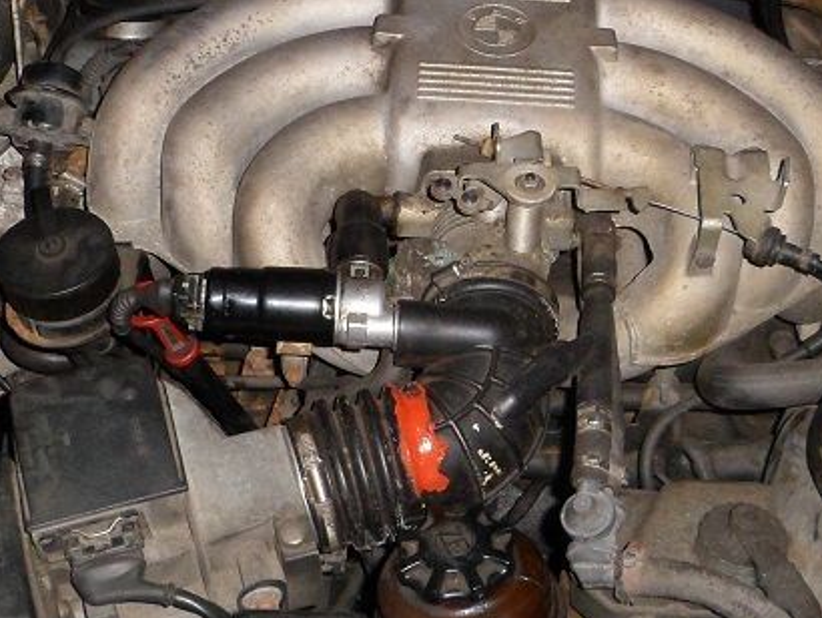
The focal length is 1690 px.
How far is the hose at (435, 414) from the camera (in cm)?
100.4
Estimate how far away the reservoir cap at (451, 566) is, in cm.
91.7
